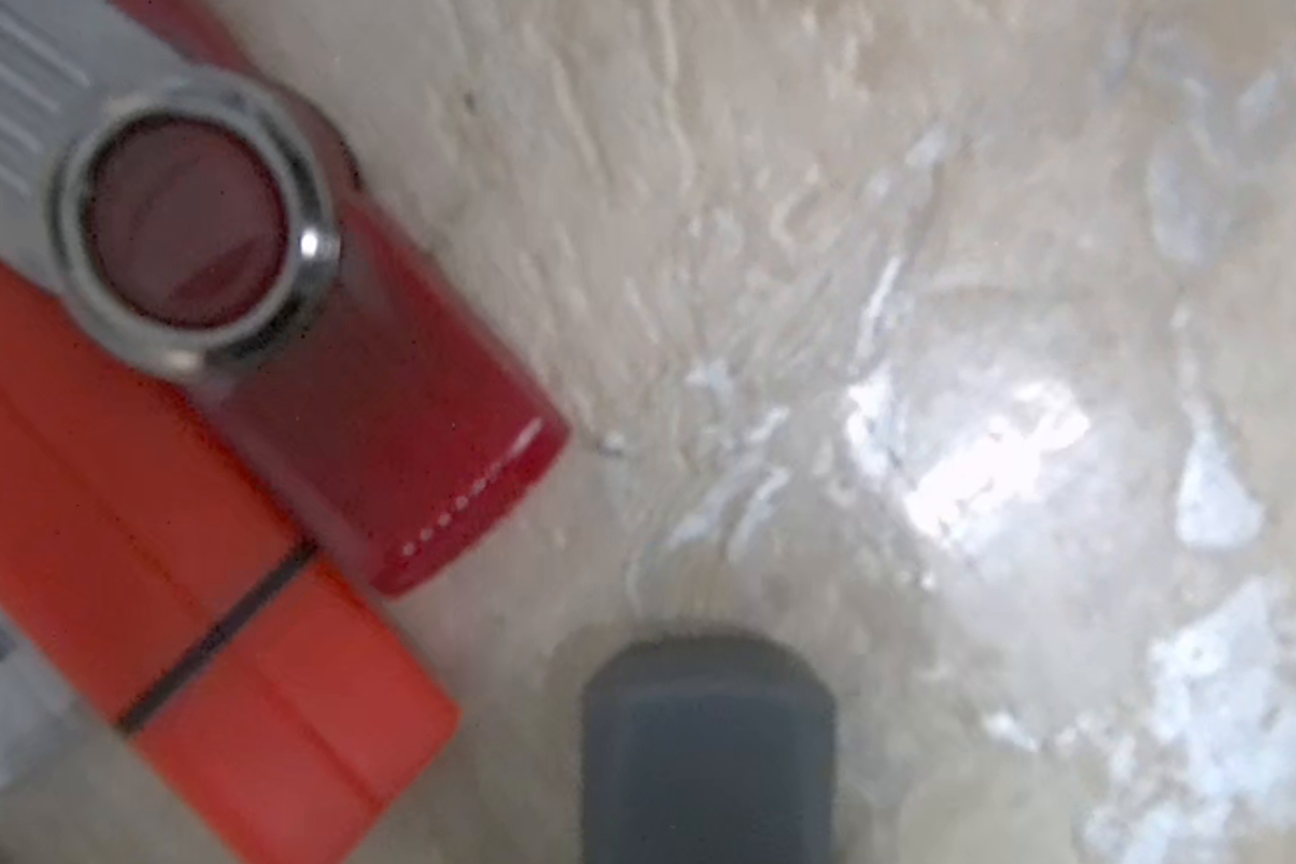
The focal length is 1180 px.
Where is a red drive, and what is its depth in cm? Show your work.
Location: (72, 120)
Edge pixels: (74, 318), (268, 81)
Size in the image = sqrt((268 - 74)^2 + (318 - 81)^2) = 306 px
Real size: about 1.8 cm
Depth = focal length * real size / size in the image = 1180 * 1.8 / 306 = 6.9 cm
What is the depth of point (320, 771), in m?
0.08
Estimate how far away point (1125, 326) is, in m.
0.09
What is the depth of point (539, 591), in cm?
8.5
